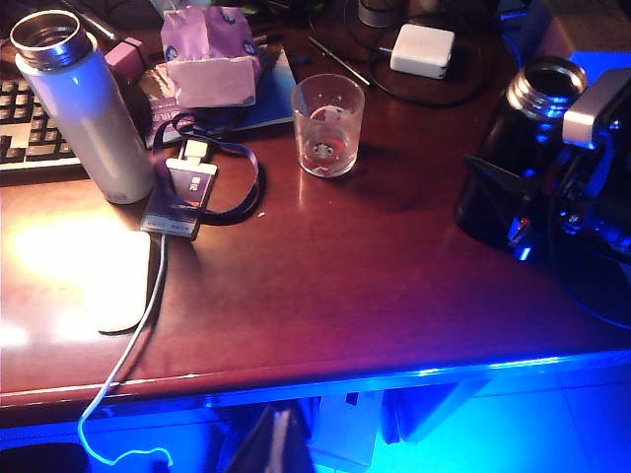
jaw tip to the black thermos at (513, 168) distance (m):
0.361
the white bottle at (84, 109) distance to camera (m):
0.400
the white bottle at (84, 109) L/R:
left
